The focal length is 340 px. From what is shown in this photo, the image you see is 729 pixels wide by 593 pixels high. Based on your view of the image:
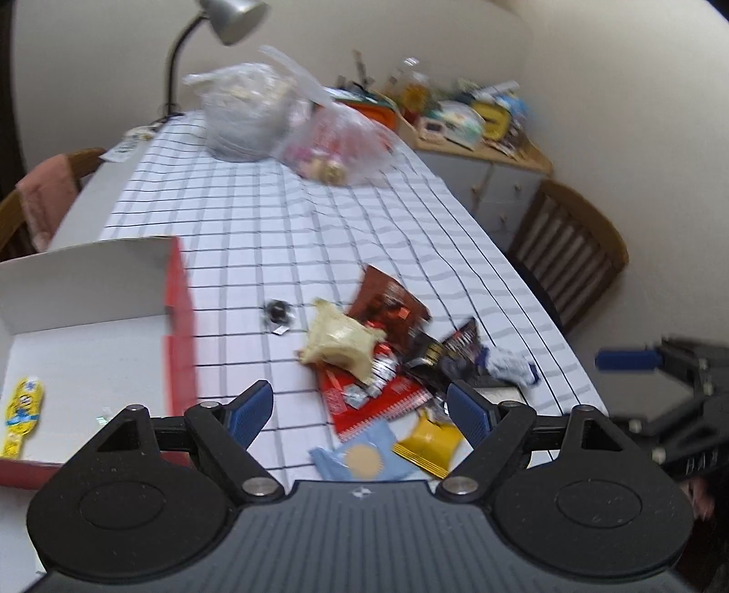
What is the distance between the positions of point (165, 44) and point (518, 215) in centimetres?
130.2

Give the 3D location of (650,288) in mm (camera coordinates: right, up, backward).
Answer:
(836, 44, -717)

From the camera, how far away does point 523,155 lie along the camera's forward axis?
3.413ft

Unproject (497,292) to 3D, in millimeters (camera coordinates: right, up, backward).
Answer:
(210, 17, -493)

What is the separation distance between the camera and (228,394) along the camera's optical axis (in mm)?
303

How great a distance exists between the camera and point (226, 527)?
0.153 ft

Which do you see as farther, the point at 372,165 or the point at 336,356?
the point at 372,165

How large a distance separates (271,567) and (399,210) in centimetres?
60.5

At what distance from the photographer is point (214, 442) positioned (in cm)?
7.5

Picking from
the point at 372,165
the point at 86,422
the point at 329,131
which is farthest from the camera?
the point at 372,165

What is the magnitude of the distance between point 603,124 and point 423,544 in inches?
48.03

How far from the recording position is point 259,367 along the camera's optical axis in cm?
33.2

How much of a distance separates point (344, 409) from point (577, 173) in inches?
43.91

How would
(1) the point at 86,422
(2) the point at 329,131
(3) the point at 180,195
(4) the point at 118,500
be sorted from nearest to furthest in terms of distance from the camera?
1. (4) the point at 118,500
2. (1) the point at 86,422
3. (3) the point at 180,195
4. (2) the point at 329,131

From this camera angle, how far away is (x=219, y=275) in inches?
16.05

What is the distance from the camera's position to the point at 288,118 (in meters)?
0.63

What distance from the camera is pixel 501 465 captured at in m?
0.07

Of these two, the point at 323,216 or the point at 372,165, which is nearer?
the point at 323,216

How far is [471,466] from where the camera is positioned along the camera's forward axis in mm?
66

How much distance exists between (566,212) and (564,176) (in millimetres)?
137

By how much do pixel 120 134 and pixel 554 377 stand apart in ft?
4.09

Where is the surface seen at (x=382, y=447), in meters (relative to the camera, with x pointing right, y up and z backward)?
(0.019, -0.131, -0.291)

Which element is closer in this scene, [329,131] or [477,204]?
[329,131]
